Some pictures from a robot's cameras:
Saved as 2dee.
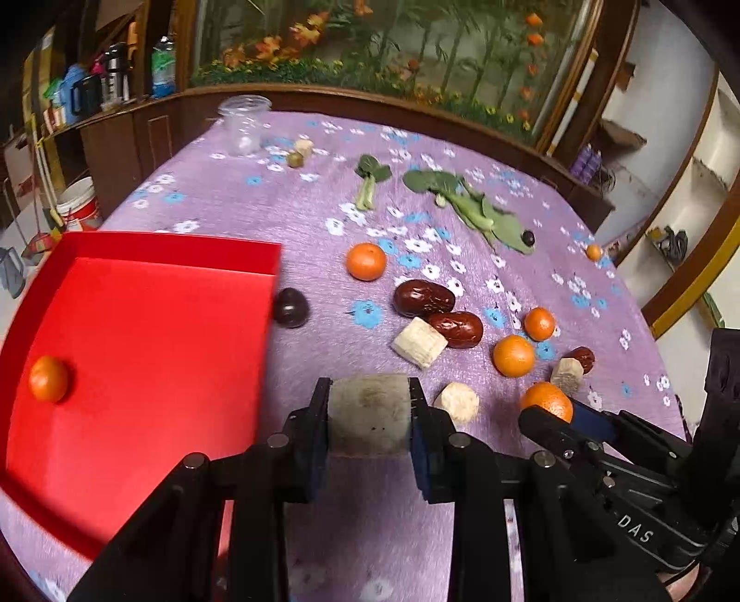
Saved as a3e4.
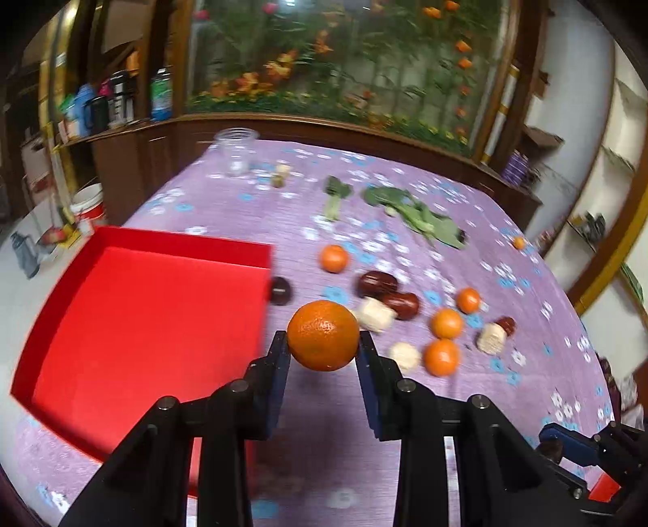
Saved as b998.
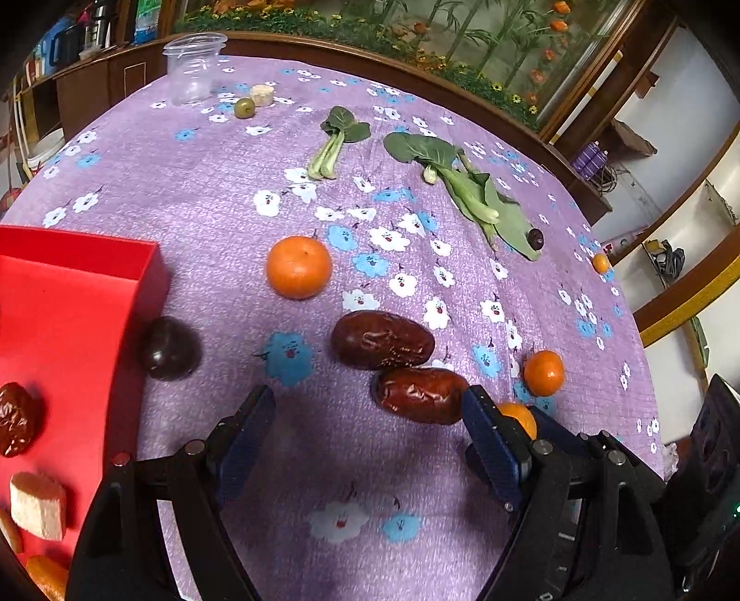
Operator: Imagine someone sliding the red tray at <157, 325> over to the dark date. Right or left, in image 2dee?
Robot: Right.
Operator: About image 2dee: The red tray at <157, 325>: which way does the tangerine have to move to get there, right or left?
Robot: Left.
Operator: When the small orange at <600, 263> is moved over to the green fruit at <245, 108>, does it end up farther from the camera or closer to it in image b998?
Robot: Closer.
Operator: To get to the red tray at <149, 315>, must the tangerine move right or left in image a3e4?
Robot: Left.
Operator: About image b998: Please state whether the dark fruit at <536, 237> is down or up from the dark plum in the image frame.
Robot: Up.
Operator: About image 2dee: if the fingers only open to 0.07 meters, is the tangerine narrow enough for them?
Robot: Yes.
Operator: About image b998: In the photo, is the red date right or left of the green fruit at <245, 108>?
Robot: Right.
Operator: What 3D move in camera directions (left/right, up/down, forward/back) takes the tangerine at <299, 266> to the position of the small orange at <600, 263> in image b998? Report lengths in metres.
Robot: Right: 0.410 meters; up: 0.056 meters; forward: 0.213 meters.
